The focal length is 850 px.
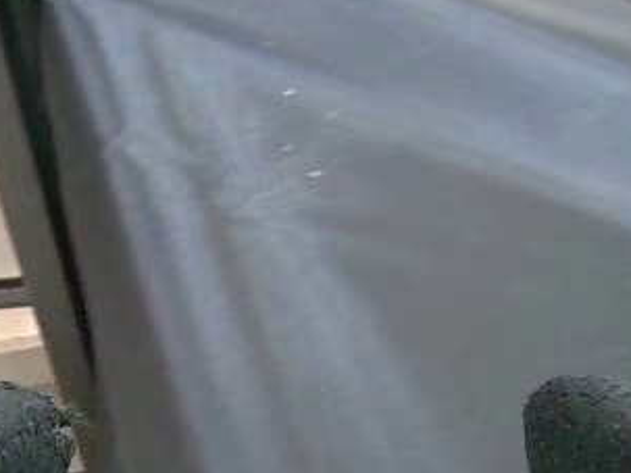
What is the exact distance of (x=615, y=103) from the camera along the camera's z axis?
0.707ft

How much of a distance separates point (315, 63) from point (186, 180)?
5.7 centimetres

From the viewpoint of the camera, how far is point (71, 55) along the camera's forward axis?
9.53 inches

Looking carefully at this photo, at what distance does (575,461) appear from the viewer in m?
0.092

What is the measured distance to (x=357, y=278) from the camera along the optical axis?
17.4 centimetres

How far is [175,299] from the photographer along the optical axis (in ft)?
0.549

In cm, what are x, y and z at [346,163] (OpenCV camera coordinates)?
(0.7, -1.6, 20.2)

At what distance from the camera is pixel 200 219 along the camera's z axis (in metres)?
0.186

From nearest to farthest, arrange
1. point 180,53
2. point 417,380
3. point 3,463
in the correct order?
point 3,463, point 417,380, point 180,53

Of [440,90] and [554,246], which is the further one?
[440,90]

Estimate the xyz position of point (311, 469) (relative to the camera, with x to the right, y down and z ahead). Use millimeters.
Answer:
(-1, 39, 138)

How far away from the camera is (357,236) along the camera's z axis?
0.184 meters

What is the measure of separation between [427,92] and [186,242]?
3.07 inches

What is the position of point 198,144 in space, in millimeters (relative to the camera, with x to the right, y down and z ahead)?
(-28, -22, 206)

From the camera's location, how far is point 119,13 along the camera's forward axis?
0.834 ft

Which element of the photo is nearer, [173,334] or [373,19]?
[173,334]

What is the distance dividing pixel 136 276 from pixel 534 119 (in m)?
0.102

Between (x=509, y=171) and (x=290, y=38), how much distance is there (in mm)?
77

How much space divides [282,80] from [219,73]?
17 millimetres

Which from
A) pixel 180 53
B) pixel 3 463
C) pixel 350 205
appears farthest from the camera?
pixel 180 53

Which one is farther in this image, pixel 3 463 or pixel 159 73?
pixel 159 73

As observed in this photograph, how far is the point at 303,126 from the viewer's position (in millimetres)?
212
